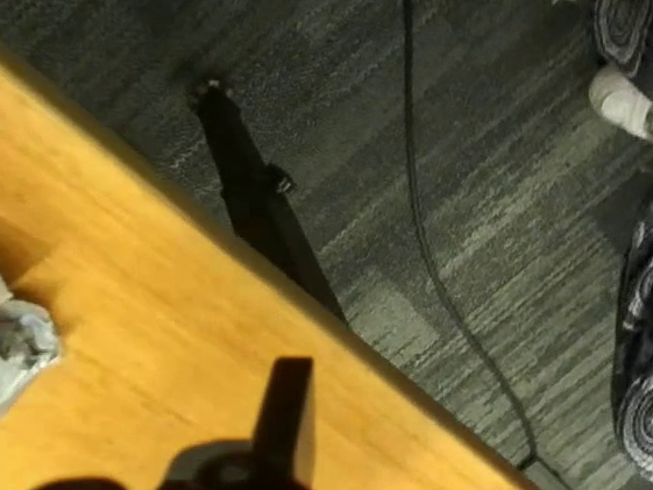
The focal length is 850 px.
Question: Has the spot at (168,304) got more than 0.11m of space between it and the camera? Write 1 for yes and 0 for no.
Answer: 1

